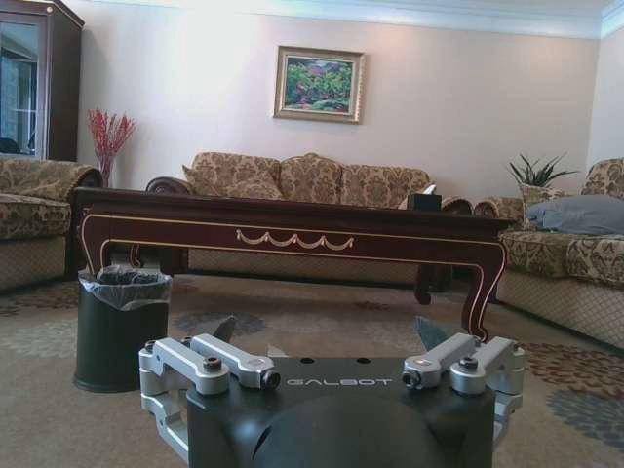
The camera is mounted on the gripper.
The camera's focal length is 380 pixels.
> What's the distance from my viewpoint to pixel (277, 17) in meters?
3.47
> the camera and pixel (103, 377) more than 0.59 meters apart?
yes
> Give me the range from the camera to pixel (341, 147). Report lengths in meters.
3.55
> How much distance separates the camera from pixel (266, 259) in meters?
2.62
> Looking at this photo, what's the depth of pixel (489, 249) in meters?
1.50
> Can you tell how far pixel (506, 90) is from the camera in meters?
3.54
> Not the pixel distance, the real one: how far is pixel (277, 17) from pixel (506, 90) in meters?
2.23
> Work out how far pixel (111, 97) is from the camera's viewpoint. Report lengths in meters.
3.49
